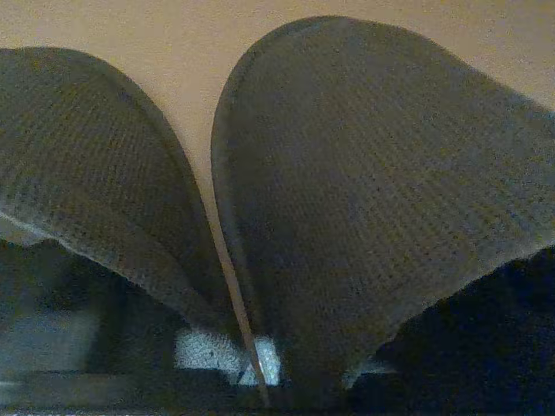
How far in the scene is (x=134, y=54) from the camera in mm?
153

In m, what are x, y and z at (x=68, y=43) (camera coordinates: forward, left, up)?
(0.152, 0.089, 0.070)

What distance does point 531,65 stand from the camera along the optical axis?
0.509ft

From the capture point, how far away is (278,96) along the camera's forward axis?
111mm

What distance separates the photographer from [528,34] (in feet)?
0.516

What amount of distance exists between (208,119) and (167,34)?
47mm

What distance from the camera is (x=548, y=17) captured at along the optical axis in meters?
0.159

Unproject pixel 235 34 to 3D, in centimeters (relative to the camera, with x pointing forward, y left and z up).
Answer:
(15.7, 1.8, 7.3)

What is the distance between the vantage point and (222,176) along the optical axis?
0.126 m

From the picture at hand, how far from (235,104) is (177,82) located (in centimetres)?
3.5

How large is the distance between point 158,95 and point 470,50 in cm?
13.0

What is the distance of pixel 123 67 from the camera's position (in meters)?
0.152

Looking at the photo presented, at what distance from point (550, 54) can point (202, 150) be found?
5.76 inches

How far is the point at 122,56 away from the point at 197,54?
0.032 metres

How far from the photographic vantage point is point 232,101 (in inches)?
5.43

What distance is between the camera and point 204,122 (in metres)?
0.141

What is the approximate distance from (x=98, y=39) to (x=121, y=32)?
0.010 m

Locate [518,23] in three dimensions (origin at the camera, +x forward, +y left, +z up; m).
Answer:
(0.159, -0.100, 0.077)
